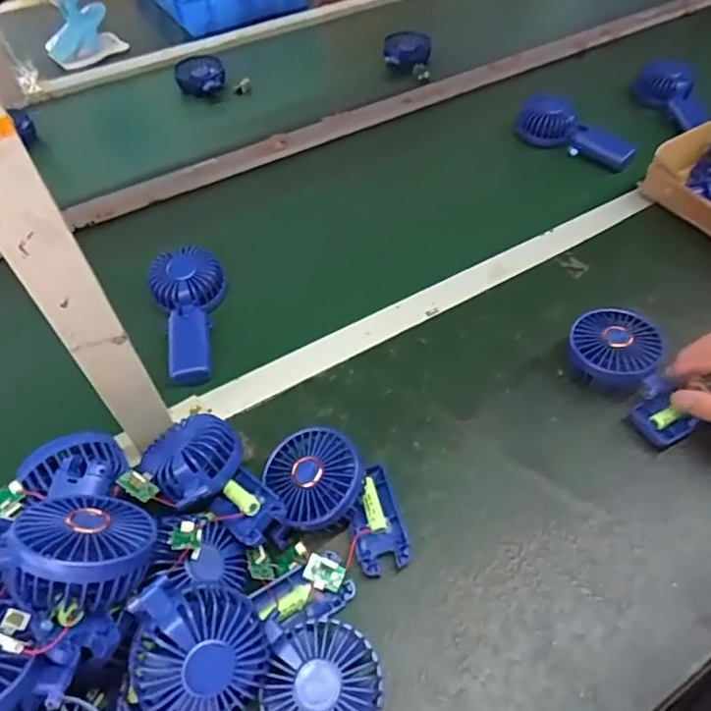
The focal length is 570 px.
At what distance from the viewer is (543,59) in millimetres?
1059

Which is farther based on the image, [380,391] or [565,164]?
[565,164]

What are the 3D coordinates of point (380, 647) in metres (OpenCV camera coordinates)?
(0.019, 0.221, 0.434)

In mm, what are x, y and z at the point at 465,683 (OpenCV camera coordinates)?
(81, 241, 420)

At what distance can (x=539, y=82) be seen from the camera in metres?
1.111

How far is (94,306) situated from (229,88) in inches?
29.68

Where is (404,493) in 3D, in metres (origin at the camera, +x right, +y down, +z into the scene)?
(0.044, 0.124, 0.514)

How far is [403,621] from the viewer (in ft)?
1.469

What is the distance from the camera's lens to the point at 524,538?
49.0 cm

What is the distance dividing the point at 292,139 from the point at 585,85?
0.676 m

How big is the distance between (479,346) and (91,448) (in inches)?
15.66

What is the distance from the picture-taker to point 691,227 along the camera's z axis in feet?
2.412

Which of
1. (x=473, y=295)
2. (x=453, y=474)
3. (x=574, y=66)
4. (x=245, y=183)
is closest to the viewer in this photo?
(x=453, y=474)

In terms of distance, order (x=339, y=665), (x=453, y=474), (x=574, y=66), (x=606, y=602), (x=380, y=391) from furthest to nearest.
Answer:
(x=574, y=66) → (x=380, y=391) → (x=453, y=474) → (x=606, y=602) → (x=339, y=665)

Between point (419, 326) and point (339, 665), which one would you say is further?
point (419, 326)

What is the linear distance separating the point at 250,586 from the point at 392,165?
642 mm

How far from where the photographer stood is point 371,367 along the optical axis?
61.2cm

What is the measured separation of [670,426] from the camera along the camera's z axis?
1.762 ft

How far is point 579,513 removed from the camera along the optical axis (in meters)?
0.503

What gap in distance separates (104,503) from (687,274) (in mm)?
668

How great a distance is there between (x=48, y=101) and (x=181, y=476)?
87.2cm

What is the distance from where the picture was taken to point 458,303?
0.667 meters

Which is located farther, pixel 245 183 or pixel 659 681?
pixel 245 183
